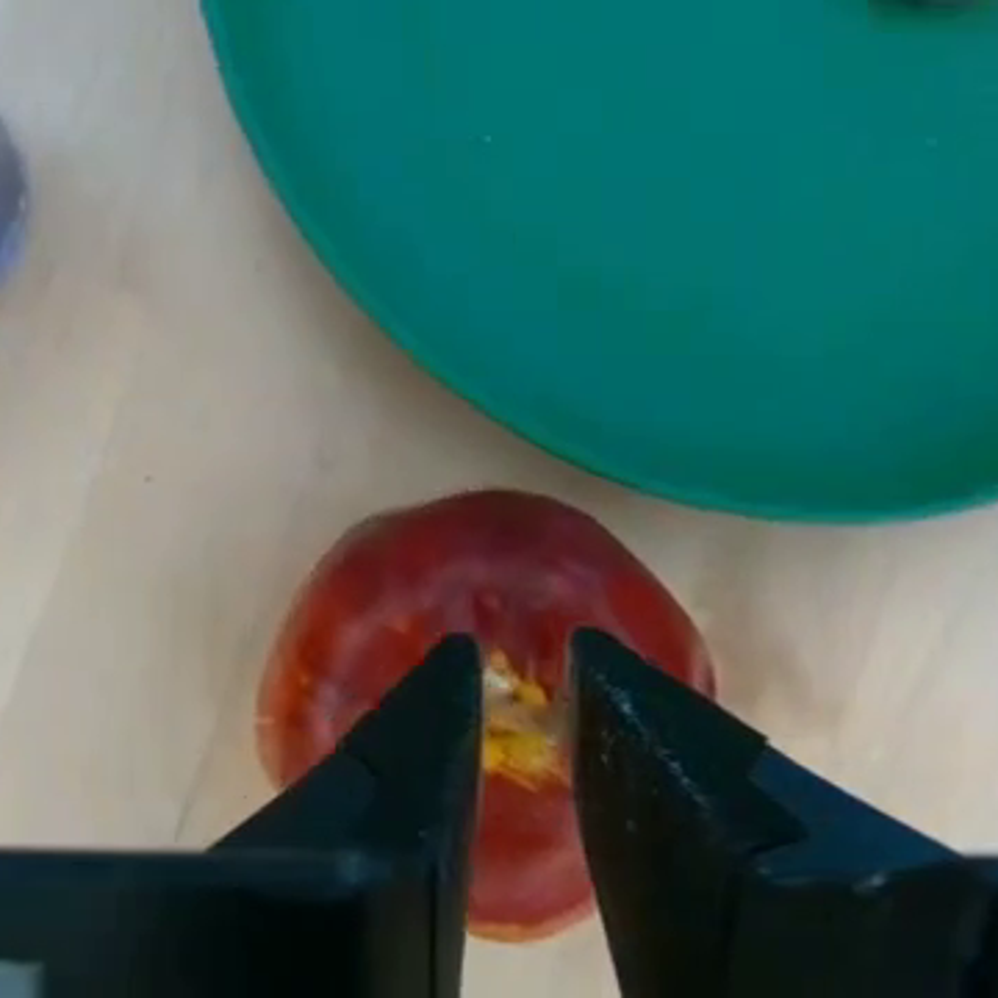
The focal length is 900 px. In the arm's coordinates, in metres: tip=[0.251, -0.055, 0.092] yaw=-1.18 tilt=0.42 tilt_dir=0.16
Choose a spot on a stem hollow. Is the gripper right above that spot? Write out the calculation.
Stem hollow: pixel (514, 747)
Going straight down, the gripper lands at: (429, 614)
Gap right in the picture ≈ 0.006 m
Gap up in the picture ≈ -0.015 m
Picture right, in the arm's axes = (cos(yaw), sin(yaw)) = (cos(-1.18), sin(-1.18)) = (0.381, -0.925)
Picture up, in the arm's axes = (-sin(yaw), cos(yaw)) = (0.925, 0.381)
Move = gap right · picture right + gap up · picture up = 0.006 · (0.381, -0.925) + (-0.015) · (0.925, 0.381) = (-0.012, -0.011) m
Goal = tip + move = (0.251, -0.055) + (-0.012, -0.011) = (0.239, -0.066) m
Length of the move = √((-0.012)² + (-0.011)²) = 0.016 m
Lined up (within 0.02 m)? 0.016 < 0.02, so yes
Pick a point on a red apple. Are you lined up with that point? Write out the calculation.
Red apple: pixel (525, 589)
Going straight down, the gripper lands at: (429, 614)
Gap right in the picture ≈ 0.009 m
Gap up in the picture ≈ 0.008 m
Picture right, in the arm's axes = (cos(yaw), sin(yaw)) = (cos(-1.18), sin(-1.18)) = (0.381, -0.925)
Picture up, in the arm's axes = (-sin(yaw), cos(yaw)) = (0.925, 0.381)
Move = gap right · picture right + gap up · picture up = 0.009 · (0.381, -0.925) + 0.008 · (0.925, 0.381) = (0.011, -0.005) m
Goal = tip + move = (0.251, -0.055) + (0.011, -0.005) = (0.262, -0.060) m
Length of the move = √(0.011² + (-0.005)²) = 0.012 m
Lined up (within 0.02 m)? 0.012 < 0.02, so yes
